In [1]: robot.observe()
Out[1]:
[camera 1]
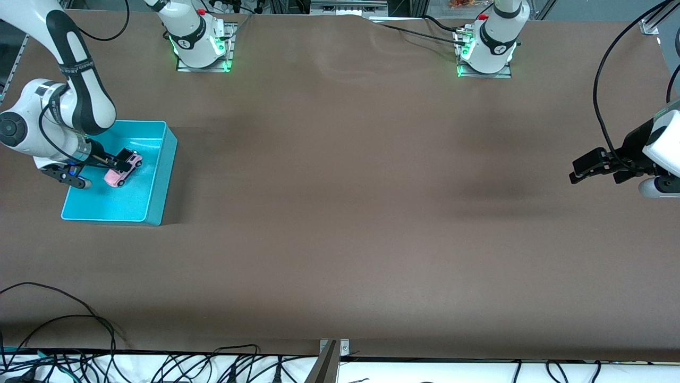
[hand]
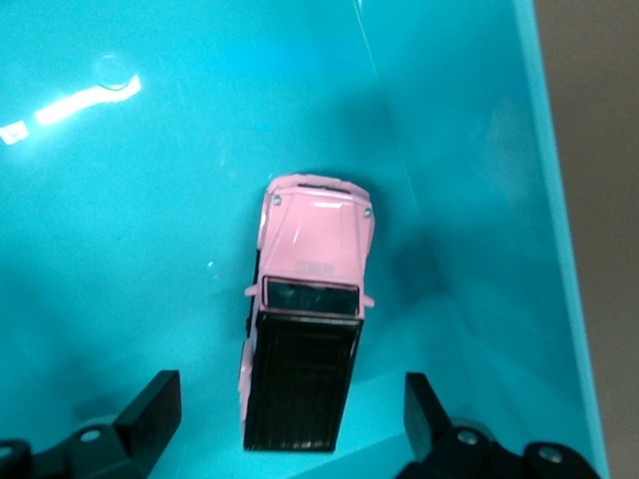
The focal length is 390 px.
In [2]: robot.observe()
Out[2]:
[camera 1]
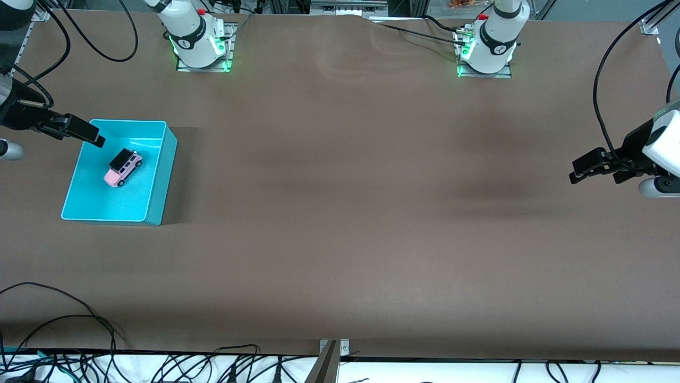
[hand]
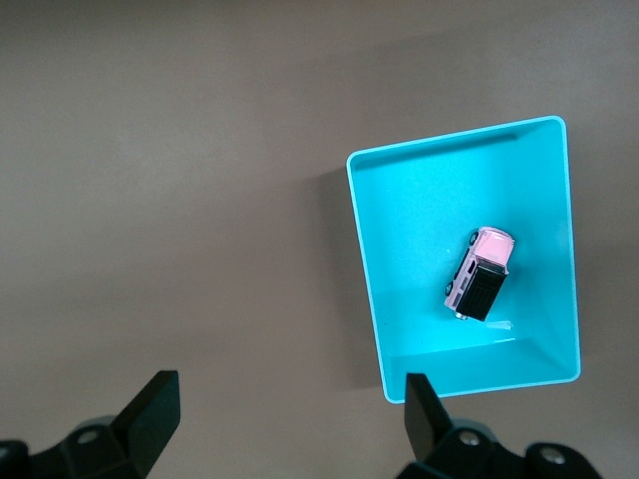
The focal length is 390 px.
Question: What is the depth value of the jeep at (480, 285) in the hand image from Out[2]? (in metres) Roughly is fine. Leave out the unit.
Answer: 0.50

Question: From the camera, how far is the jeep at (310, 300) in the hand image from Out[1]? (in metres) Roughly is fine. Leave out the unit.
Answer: 0.16

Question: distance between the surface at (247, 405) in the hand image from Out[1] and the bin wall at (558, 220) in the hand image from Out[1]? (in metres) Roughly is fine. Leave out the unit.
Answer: 0.14

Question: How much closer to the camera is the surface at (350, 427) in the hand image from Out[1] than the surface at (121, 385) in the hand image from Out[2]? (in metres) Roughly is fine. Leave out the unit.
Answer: 0.39

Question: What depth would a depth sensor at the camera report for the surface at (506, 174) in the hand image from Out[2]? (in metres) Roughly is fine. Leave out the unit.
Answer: 0.52

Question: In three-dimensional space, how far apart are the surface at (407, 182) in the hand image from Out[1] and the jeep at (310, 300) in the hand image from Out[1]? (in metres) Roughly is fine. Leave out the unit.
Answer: 0.08

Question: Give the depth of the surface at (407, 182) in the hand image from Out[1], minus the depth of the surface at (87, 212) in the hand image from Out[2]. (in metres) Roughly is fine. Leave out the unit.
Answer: -0.39

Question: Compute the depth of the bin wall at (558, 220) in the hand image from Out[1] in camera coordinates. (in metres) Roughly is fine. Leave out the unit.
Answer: 0.09

